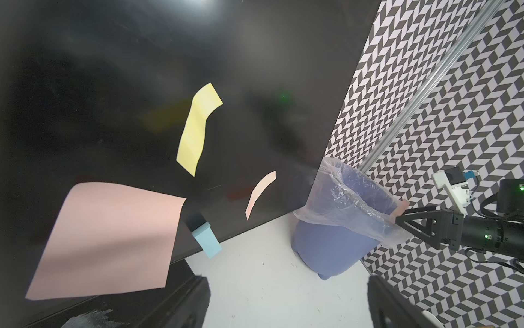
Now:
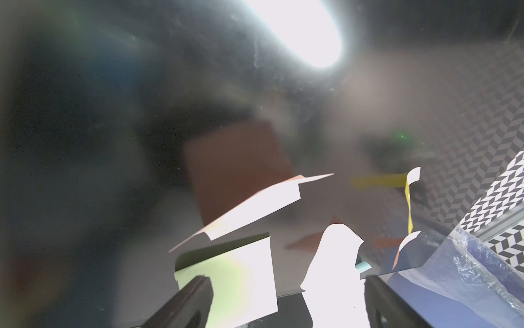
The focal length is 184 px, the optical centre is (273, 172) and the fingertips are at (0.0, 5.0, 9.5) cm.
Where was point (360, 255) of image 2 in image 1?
[202, 215]
